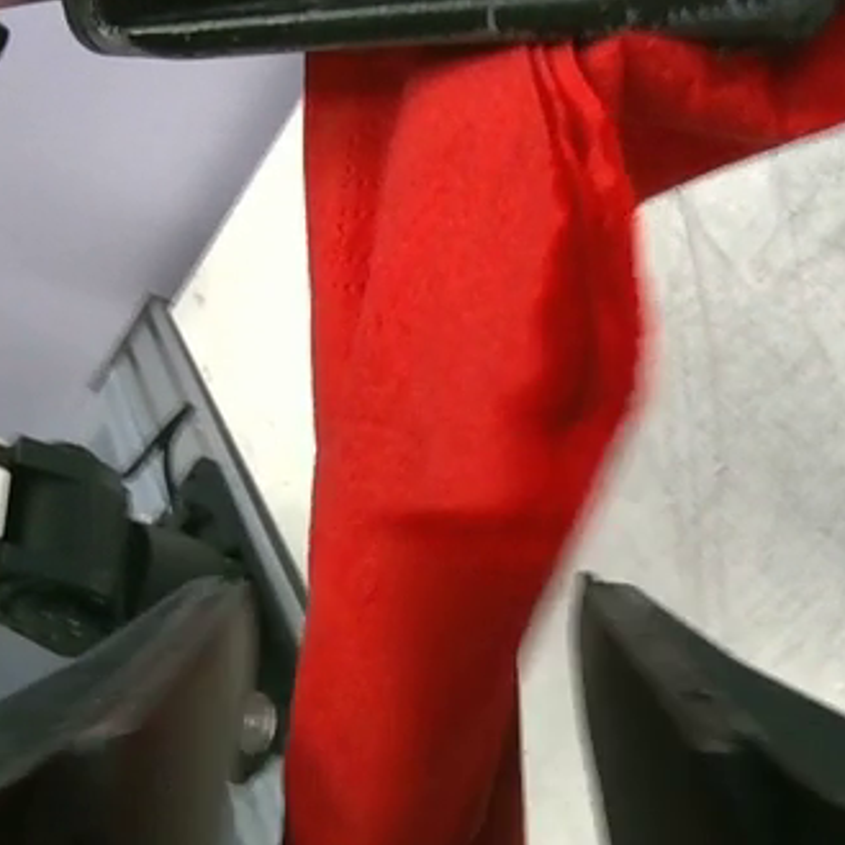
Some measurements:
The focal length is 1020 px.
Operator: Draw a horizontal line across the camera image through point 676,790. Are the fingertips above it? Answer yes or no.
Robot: yes
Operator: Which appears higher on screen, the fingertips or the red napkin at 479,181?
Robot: the red napkin at 479,181
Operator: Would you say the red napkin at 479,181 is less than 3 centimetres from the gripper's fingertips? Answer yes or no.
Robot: no
